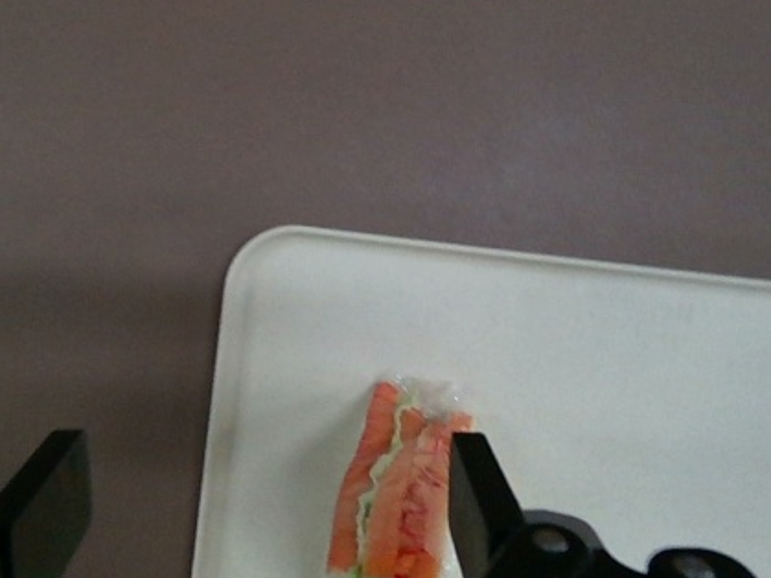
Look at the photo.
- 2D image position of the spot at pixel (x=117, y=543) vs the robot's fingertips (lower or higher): lower
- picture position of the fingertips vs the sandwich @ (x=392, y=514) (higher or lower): higher
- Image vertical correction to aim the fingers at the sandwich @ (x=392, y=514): down
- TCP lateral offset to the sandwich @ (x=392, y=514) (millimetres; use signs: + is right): 39
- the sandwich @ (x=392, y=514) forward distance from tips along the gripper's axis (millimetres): 105
